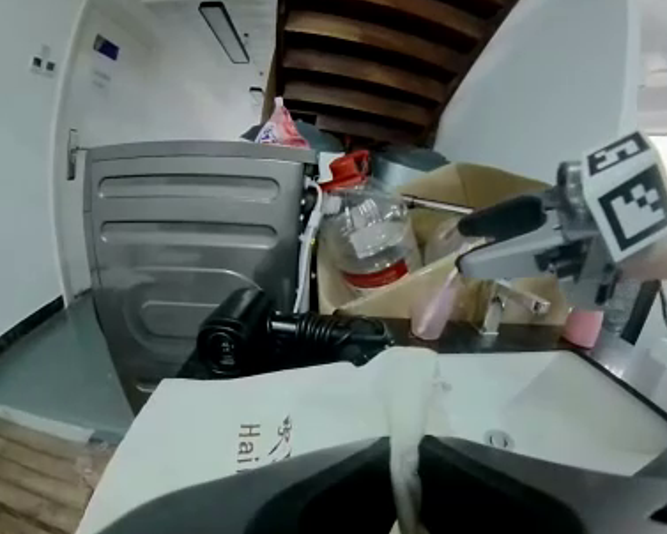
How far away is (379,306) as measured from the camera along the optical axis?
1.593 ft

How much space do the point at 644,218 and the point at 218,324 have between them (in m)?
0.403

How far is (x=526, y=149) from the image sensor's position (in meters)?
1.092

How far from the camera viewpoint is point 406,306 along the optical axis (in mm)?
479

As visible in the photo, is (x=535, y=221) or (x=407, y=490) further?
(x=535, y=221)

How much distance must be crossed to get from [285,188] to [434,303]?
36.4cm

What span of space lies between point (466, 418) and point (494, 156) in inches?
63.53

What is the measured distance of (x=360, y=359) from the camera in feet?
1.130

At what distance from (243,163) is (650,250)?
619 mm

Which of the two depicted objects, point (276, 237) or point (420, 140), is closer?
point (276, 237)

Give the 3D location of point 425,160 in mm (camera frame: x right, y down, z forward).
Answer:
(460, -584, 1337)

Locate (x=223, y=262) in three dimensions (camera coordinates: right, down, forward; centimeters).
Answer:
(-23.3, -1.3, 57.8)

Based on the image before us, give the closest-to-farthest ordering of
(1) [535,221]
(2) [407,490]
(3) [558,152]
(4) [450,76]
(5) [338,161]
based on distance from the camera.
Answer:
(2) [407,490] → (1) [535,221] → (5) [338,161] → (3) [558,152] → (4) [450,76]

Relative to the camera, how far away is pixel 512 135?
1213mm

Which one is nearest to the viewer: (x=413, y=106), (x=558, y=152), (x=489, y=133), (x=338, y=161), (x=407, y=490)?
(x=407, y=490)

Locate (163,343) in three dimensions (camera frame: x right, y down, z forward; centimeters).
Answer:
(-42.3, 17.1, 61.6)

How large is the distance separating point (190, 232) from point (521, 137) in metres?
1.509

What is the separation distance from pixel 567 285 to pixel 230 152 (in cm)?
58.5

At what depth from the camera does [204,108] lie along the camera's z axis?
3.037m

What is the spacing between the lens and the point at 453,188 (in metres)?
0.885

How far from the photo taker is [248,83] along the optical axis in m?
3.625

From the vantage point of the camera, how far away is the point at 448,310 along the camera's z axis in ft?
1.378
